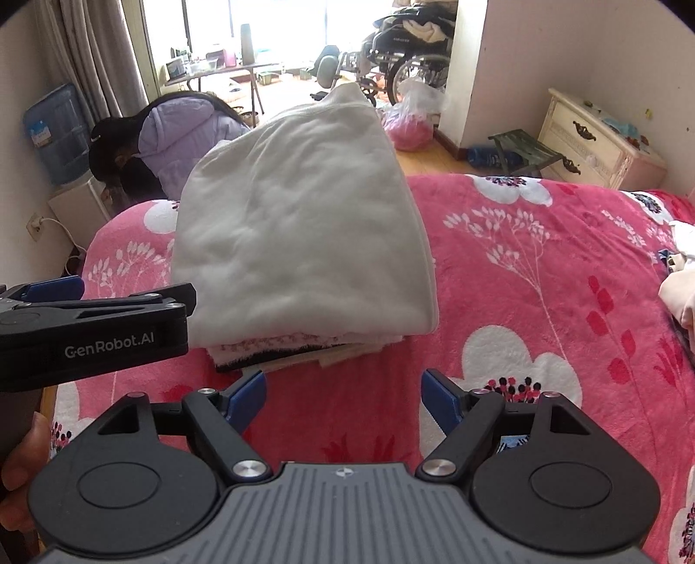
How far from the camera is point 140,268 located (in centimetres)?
36.3

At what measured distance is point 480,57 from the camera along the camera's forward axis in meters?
1.03

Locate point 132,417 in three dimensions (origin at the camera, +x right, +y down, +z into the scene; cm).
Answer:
(-6.1, 3.5, 7.3)

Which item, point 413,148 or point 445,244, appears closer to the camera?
point 445,244

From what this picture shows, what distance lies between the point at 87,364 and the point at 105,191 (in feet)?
3.87

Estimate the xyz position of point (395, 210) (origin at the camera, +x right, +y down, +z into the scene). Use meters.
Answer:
(0.042, -0.072, 0.264)

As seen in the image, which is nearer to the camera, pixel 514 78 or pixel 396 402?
pixel 396 402

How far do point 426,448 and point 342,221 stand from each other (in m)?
0.22

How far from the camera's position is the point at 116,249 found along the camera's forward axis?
37.8cm

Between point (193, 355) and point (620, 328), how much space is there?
59.4 centimetres

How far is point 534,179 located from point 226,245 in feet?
2.06

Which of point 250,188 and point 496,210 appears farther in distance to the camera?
point 496,210

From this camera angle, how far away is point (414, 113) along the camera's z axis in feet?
4.64

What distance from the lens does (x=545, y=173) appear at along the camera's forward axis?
1240 mm

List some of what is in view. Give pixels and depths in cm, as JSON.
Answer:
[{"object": "pink flowered bedspread", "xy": [543, 269], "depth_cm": 42.4}, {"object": "lilac jacket", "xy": [183, 135], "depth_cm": 69.5}, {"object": "folded white garment", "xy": [300, 230], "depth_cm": 24.4}]

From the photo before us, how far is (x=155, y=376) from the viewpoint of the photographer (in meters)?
0.30

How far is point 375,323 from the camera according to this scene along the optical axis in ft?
0.79

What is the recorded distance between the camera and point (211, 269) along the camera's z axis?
0.828 feet
